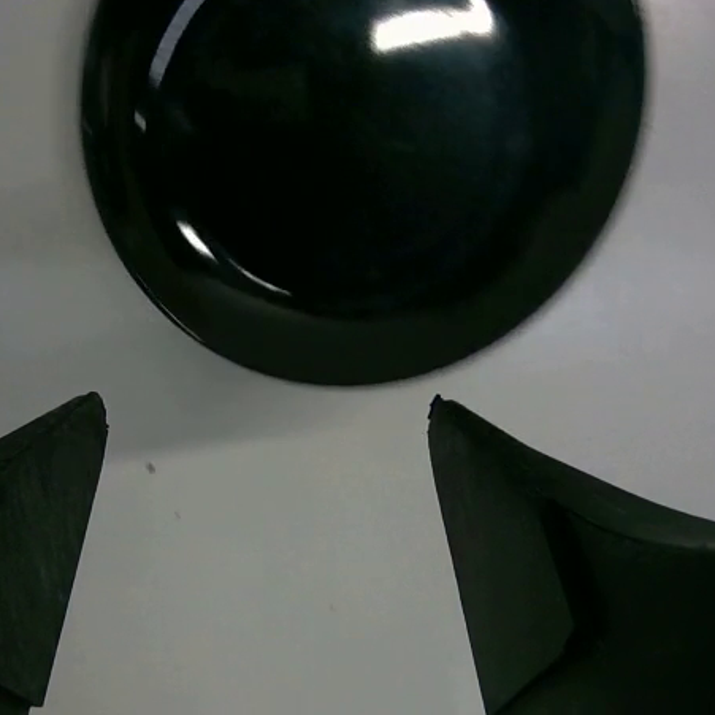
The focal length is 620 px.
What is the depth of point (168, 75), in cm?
16.1
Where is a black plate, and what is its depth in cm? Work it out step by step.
Location: (357, 159)
Opposite edges: (87, 168), (628, 168)
Apparent size = 628 - 87 = 541 px
Physical size: about 14.9 cm
Distance = focal length * physical size / apparent size = 620 * 14.9 / 541 = 17.1 cm
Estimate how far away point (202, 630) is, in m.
0.263
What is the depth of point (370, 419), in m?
0.220
